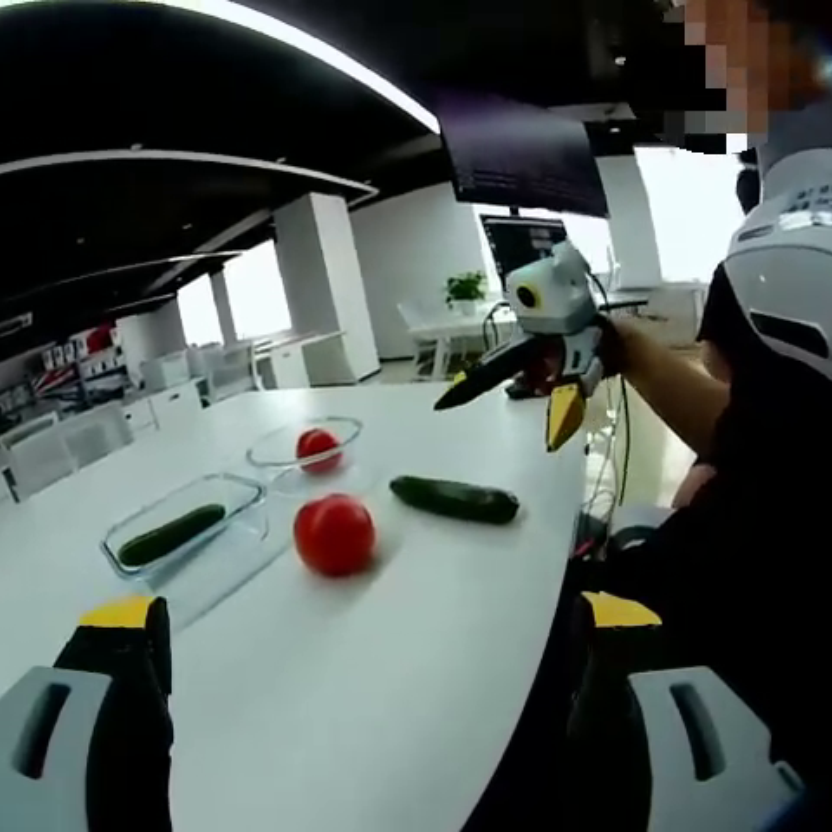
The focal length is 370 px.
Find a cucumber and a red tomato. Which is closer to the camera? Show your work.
Cucumber: at (463, 501), depth ≈ 35.4 cm
Red tomato: at (335, 536), depth ≈ 30.3 cm
Comparison: 30.3 < 35.4
Closer: red tomato
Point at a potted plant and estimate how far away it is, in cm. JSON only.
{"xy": [463, 286], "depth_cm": 269.7}
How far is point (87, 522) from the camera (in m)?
0.506
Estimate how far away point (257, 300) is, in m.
5.691
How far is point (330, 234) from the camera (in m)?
4.049
